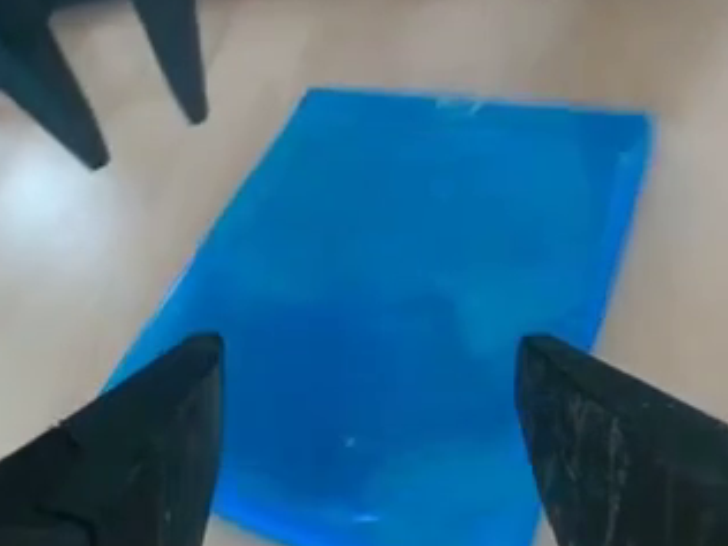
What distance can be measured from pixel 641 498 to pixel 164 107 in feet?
0.965

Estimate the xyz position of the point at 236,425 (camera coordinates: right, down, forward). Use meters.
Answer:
(-0.038, 0.044, 0.216)

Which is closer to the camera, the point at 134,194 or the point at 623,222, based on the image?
the point at 623,222

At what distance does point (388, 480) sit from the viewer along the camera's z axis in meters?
0.195

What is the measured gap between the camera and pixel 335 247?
0.823 feet

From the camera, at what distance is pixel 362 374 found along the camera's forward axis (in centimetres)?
21.7

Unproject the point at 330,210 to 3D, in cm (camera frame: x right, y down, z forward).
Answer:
(-1.2, -2.2, 26.2)

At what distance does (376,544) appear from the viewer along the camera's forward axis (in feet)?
0.608

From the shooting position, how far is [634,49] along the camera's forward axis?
10.94 inches

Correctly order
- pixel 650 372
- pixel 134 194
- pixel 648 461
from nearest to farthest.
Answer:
pixel 648 461, pixel 650 372, pixel 134 194

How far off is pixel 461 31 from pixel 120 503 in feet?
0.921

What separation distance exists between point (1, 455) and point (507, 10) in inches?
10.07

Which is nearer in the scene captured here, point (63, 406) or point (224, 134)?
point (63, 406)

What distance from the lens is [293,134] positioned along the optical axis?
294 mm

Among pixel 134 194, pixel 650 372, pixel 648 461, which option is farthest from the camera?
pixel 134 194

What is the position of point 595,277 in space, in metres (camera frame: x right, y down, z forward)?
(0.066, 0.001, 0.220)

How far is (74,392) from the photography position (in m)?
0.237

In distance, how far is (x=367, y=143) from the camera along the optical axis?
0.917 ft

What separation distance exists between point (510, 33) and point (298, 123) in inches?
3.64

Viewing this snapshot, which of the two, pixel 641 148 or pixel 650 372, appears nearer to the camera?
pixel 650 372

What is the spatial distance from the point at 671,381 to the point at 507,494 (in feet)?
0.167

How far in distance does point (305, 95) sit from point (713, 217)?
0.162m

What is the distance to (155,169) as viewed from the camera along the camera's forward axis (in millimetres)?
302
